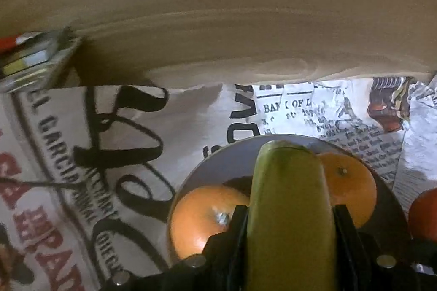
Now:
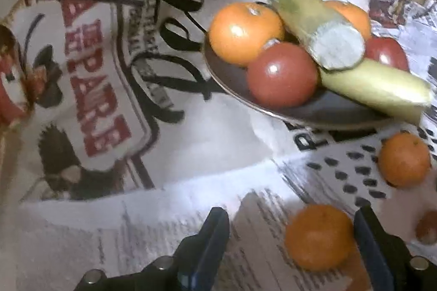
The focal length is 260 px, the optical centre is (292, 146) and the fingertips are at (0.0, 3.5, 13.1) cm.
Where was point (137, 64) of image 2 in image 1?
[99, 240]
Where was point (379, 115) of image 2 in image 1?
out of view
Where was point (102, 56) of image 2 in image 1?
[60, 233]
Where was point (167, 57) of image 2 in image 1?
[129, 231]
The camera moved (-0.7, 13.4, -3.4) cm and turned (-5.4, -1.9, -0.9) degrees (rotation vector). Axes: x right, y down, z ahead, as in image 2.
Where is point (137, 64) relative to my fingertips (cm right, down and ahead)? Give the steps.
Match in image 1: (99, 240)
Lens distortion: too large to triangulate
Estimated depth ≈ 20.0 cm
Right of the camera ≈ -14.2 cm
Down from the camera ≈ -7.5 cm
Offset = (right, down, depth) - fingertips = (-14.2, -7.5, 20.0) - (0.0, 3.5, 13.1) = (-14.2, -11.0, 6.9) cm
Between the fingers? no
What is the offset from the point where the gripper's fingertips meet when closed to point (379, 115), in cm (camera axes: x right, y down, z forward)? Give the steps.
Match in image 1: out of view, so can't triangulate
Estimated depth ≈ 18.0 cm
Right of the camera ≈ 6.3 cm
Down from the camera ≈ -2.2 cm
Offset = (right, down, depth) - fingertips = (6.3, -2.2, 18.0) - (0.0, 3.5, 13.1) = (6.3, -5.7, 4.9) cm
Between the fingers? no
